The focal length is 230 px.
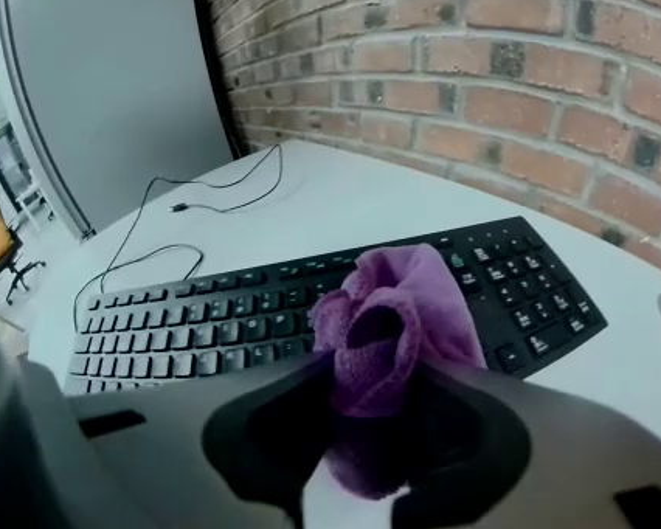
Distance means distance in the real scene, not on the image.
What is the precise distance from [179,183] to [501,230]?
819 millimetres

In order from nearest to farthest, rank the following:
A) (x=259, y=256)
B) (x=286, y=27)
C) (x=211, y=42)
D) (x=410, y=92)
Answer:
(x=259, y=256)
(x=410, y=92)
(x=286, y=27)
(x=211, y=42)

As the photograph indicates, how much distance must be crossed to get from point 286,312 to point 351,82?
0.382m

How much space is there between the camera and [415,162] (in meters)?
0.336

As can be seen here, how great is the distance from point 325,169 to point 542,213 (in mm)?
339

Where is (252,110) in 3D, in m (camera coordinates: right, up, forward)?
(-0.254, 0.455, 0.622)

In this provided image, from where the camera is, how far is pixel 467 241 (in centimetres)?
16.9

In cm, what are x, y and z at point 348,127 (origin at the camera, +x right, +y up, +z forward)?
(2.7, 25.7, 39.7)

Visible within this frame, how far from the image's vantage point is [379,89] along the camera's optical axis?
0.982 ft

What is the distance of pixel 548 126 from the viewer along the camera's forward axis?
16.3 cm

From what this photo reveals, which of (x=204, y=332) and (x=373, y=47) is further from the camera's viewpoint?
(x=373, y=47)

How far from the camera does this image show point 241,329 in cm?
15.4

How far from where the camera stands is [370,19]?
229mm

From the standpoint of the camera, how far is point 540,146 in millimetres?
183

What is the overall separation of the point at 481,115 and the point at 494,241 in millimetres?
181

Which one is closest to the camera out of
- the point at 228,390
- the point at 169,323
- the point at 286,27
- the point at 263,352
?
the point at 228,390

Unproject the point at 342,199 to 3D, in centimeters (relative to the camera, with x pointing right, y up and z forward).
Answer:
(1.4, 8.6, 30.1)

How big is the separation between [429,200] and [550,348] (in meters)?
0.212

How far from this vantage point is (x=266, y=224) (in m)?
0.287

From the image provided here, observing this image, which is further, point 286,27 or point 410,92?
point 286,27

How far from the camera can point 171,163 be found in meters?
0.616

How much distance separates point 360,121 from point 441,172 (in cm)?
17.4

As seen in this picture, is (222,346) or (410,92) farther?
(410,92)
